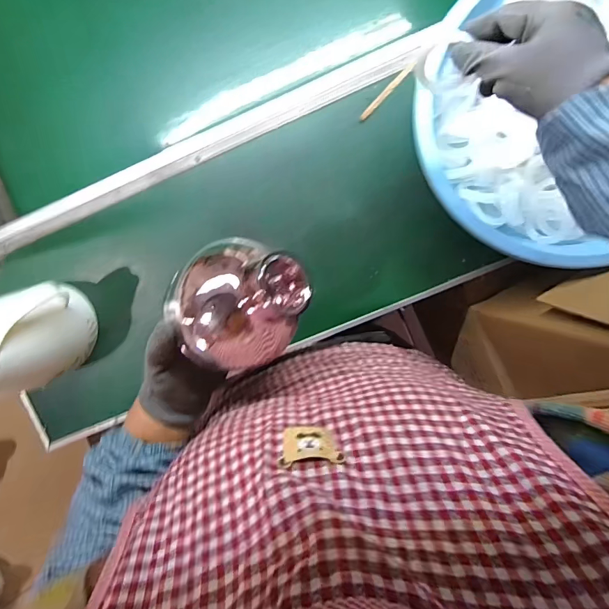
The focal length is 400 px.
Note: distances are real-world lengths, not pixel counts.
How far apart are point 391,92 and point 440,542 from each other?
56.5cm

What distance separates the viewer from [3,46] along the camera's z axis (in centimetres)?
55.9

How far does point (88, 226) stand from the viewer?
0.592 m

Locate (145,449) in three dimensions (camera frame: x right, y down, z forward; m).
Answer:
(-0.164, 0.145, 0.406)

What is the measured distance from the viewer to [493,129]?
52.3cm

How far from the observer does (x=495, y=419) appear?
32.1cm

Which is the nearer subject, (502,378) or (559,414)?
(559,414)

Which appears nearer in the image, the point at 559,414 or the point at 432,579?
the point at 432,579

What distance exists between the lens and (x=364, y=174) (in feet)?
2.041

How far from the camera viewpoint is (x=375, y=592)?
0.663 feet

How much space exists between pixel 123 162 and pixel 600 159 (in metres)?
0.698

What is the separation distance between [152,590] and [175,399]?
0.183 m

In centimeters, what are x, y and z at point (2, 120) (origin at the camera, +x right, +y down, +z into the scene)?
(-51.2, -31.0, 58.6)

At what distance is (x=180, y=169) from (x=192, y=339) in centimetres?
34.6

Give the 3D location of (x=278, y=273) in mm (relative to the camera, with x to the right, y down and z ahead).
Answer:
(-24, -28, 332)

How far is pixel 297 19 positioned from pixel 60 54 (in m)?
0.446

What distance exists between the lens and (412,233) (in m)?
0.639

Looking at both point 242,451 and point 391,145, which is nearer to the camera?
point 242,451

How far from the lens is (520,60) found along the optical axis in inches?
12.28

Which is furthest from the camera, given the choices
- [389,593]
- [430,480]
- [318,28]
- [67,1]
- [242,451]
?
[318,28]

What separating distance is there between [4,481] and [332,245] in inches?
35.65

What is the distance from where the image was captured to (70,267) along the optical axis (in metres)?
0.609

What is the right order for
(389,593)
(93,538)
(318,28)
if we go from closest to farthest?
(389,593)
(93,538)
(318,28)
